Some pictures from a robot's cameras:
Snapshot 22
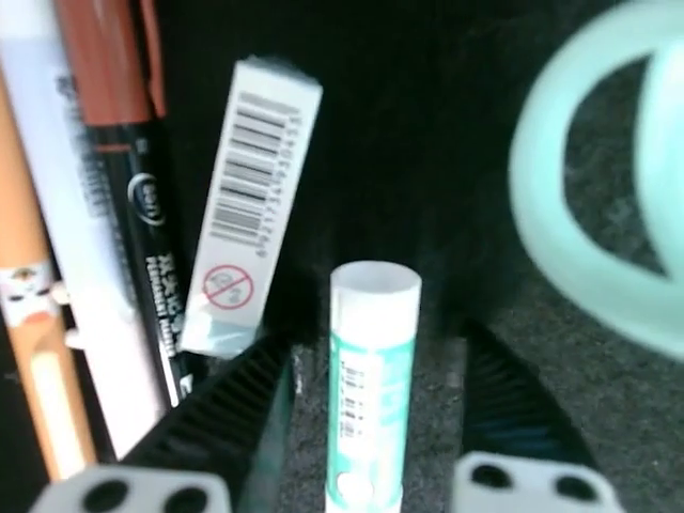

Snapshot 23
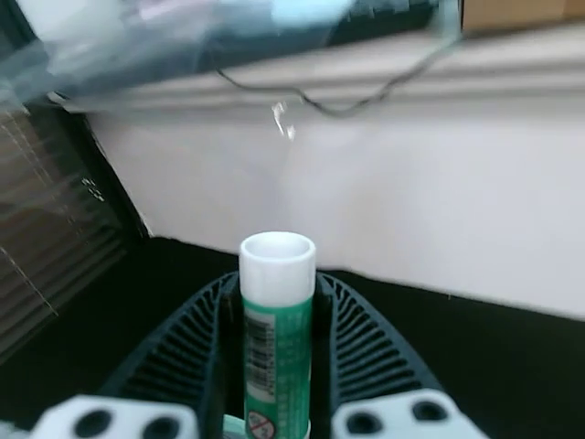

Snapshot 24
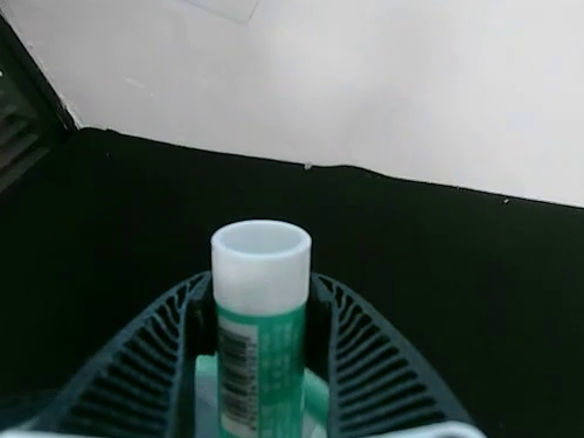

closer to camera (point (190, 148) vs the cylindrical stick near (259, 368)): The cylindrical stick near (259, 368)
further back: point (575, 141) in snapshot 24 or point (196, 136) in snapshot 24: Point (196, 136) in snapshot 24
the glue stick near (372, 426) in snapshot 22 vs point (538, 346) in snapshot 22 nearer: The glue stick near (372, 426) in snapshot 22
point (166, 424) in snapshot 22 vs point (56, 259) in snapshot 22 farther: Point (56, 259) in snapshot 22
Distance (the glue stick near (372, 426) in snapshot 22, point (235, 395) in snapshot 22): 3.4 cm
